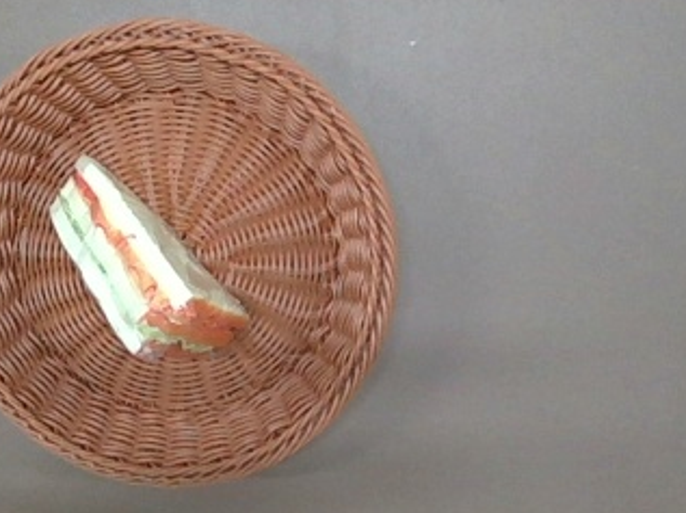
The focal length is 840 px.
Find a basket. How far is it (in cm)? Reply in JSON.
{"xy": [301, 369], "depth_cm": 57.8}
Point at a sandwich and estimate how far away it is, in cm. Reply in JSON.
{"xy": [143, 260], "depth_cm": 48.1}
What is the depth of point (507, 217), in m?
0.574
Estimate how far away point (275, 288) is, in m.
0.574
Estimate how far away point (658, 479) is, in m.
0.618
